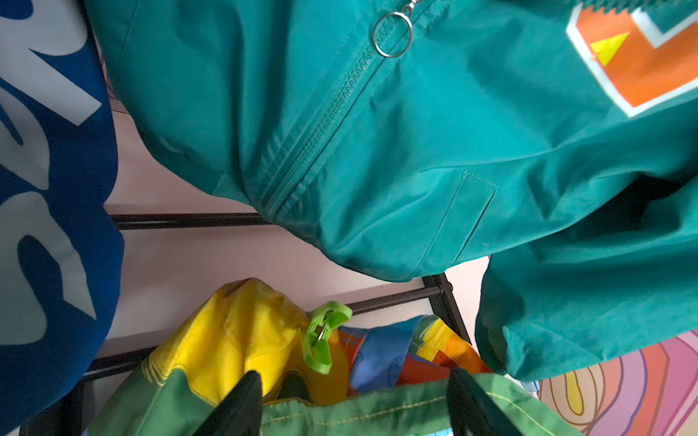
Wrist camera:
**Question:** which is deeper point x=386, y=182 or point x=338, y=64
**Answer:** point x=386, y=182

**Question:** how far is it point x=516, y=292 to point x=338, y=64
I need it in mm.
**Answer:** 198

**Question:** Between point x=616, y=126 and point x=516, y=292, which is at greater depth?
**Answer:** point x=516, y=292

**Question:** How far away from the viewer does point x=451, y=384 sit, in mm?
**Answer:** 90

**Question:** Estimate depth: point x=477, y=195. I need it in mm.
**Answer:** 186

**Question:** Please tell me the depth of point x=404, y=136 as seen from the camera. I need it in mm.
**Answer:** 167

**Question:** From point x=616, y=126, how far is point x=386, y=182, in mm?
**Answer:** 119

